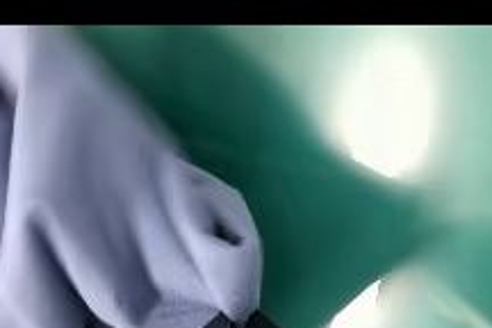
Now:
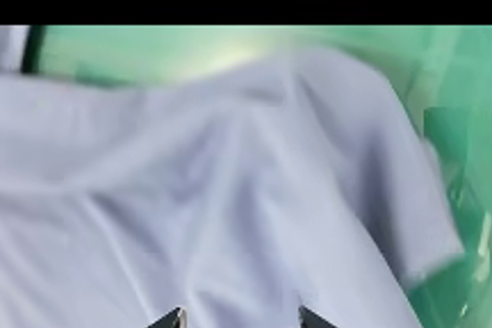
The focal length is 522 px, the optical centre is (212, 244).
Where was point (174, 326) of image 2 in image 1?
on the gripper
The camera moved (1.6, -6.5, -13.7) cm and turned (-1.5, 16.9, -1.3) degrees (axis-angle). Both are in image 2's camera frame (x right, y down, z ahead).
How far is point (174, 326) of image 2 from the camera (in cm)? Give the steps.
Same point in image 1: it moves with the camera, so can't triangulate
Depth ~ 15.0 cm
